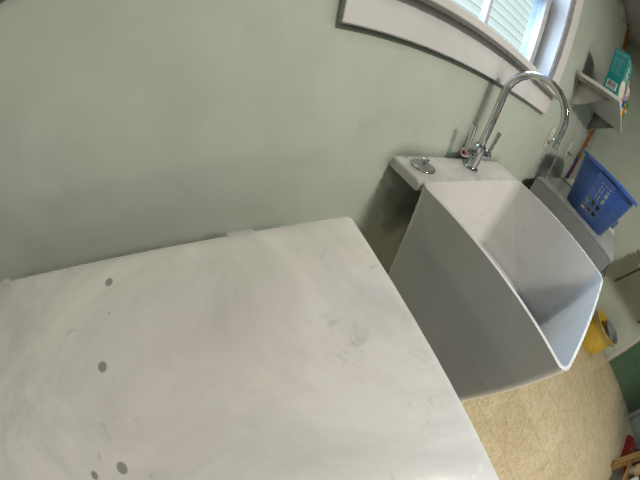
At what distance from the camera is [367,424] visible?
0.635 feet

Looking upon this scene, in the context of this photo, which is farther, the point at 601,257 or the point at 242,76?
the point at 601,257

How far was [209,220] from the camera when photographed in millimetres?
514

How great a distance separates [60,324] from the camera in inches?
7.14

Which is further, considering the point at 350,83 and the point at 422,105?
the point at 422,105

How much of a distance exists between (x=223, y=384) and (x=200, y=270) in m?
0.144

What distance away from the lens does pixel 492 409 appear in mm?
876

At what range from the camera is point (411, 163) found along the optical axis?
549mm

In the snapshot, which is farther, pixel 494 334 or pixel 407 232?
pixel 407 232

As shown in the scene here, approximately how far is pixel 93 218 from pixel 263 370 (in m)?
0.481

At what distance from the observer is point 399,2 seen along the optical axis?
274 millimetres

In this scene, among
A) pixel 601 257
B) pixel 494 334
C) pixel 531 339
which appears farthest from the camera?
pixel 601 257

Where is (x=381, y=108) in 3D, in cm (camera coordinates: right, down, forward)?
(12.9, -27.6, 46.1)

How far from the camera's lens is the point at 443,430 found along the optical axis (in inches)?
7.43

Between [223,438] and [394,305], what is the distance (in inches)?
9.64

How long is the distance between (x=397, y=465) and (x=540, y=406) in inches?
65.61

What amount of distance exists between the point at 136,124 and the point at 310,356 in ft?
1.417

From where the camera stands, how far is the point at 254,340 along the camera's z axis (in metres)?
0.240

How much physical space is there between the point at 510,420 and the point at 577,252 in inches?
40.14

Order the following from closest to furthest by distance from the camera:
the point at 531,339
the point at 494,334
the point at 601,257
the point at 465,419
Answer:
1. the point at 465,419
2. the point at 531,339
3. the point at 494,334
4. the point at 601,257

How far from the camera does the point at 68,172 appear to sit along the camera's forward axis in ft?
0.918

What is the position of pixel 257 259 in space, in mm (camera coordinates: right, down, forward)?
(-80, 25, 313)

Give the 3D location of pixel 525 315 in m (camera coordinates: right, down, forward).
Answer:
(0.342, 0.126, 0.301)
